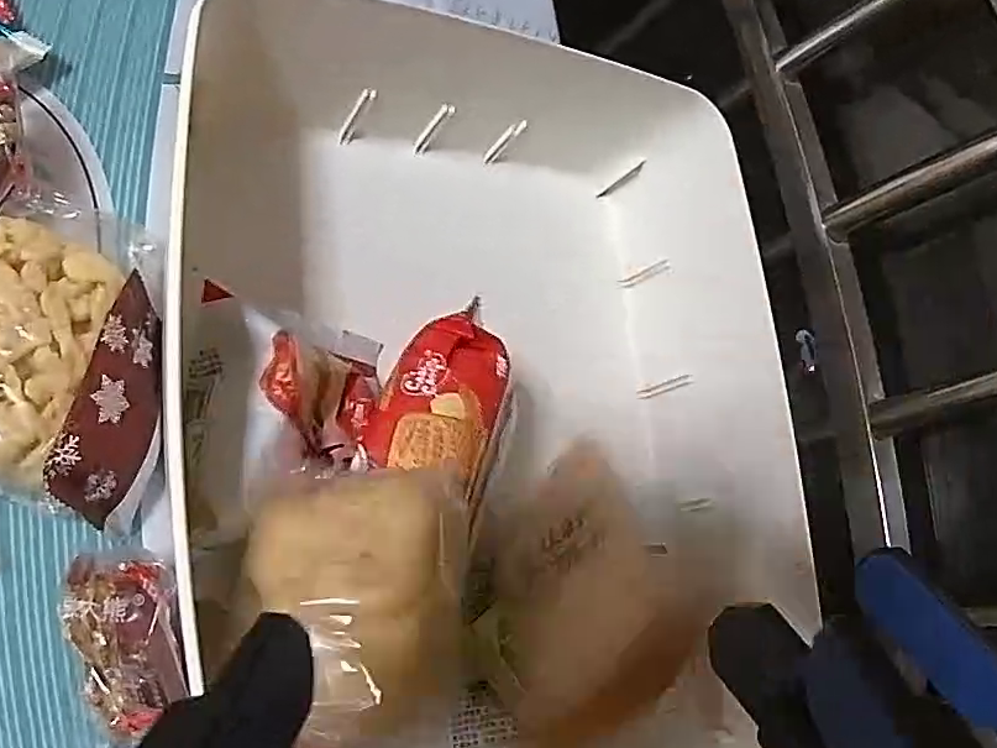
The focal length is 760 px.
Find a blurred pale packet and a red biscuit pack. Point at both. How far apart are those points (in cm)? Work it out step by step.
Blurred pale packet: at (589, 591), depth ≈ 28.5 cm
Red biscuit pack: at (441, 412), depth ≈ 25.3 cm
Offset in the image plane ≈ 8.5 cm
Depth offset = 28.5 − 25.3 = 3.2 cm
Straight-line distance = √(offset in the image plane² + depth offset²) = √(8.5² + 3.2²) = 9.1 cm
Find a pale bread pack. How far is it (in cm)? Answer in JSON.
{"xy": [361, 579], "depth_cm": 19.9}
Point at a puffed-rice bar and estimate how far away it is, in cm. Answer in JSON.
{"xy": [33, 344], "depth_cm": 21.1}
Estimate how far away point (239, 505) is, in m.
0.214
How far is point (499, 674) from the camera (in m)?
0.269
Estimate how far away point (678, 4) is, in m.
0.512
